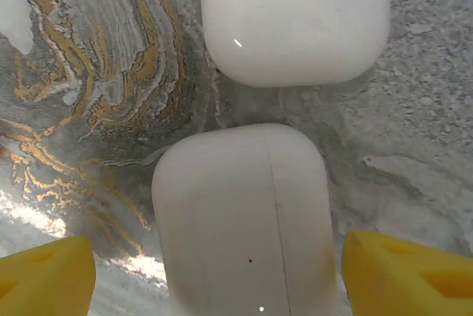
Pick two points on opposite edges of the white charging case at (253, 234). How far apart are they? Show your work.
Real size: about 4.0 cm
Edges: (161, 243), (331, 227)
Size in the image = sqrt((331 - 161)^2 + (243 - 227)^2) = 171 px
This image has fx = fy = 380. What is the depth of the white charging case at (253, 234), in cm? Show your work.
Depth = focal length * real size / size in the image = 380 * 4.0 / 171 = 8.9 cm
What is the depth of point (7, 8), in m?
0.10
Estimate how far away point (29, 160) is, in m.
0.11
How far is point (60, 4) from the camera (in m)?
0.10
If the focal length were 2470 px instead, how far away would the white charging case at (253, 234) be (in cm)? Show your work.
Depth = focal length * real size / size in the image = 2470 * 4.0 / 171 = 57.8 cm
